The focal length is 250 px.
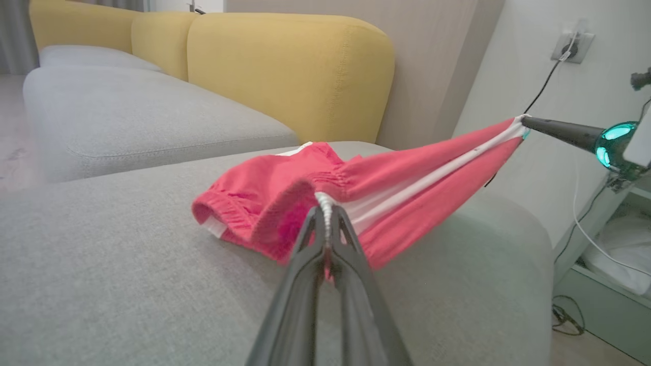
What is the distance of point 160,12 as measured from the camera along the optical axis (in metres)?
1.59

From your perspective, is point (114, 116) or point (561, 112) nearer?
point (114, 116)

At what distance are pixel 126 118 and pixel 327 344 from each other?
2.028 ft

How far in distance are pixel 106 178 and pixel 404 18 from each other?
944 millimetres

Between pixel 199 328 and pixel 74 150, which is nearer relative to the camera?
pixel 199 328

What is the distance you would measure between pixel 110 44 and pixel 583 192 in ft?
10.22

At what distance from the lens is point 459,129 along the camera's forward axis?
1.01 m

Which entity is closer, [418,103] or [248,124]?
[248,124]

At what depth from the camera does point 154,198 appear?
0.840 feet

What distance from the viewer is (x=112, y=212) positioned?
226 millimetres

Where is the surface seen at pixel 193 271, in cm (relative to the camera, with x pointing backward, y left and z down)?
(-18.4, 9.9, 5.8)

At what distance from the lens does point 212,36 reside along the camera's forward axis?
1.12 meters

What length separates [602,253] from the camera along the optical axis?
32.79 inches

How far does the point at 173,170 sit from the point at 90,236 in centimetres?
14.9

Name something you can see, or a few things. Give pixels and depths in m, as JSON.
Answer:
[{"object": "wall socket", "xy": [572, 49], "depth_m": 0.716}]

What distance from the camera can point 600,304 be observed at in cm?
79.1

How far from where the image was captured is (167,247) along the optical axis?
7.81 inches

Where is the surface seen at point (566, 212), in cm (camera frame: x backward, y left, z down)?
(-84.5, -85.1, 6.7)
